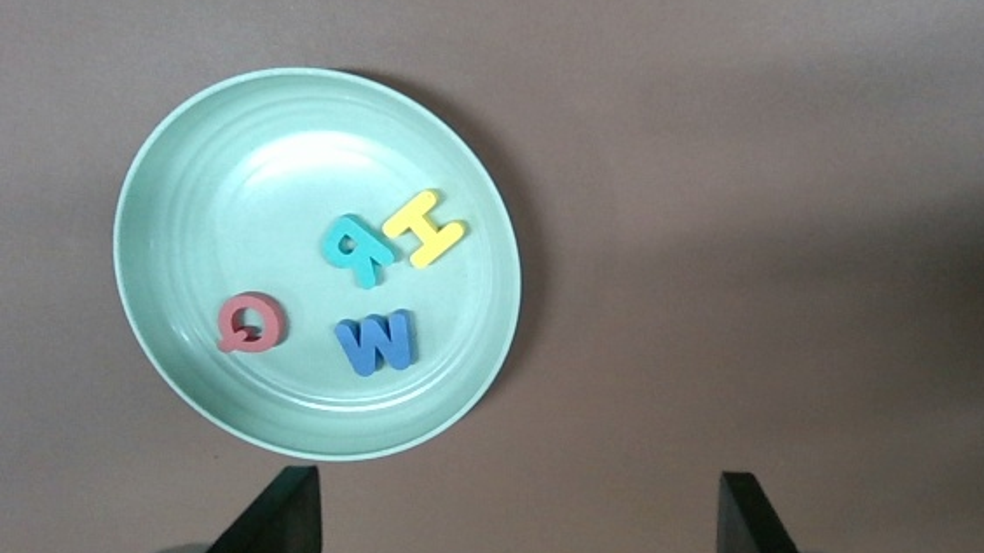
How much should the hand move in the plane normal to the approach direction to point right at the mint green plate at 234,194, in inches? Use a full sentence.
To center the mint green plate at 234,194 on the tool axis, the gripper moves 6.1 inches to the left and 2.9 inches up.

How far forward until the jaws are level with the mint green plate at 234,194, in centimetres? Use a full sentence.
For the fingertips to be even with the mint green plate at 234,194, the arm must advance 18.2 centimetres.

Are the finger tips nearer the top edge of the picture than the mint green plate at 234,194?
No.

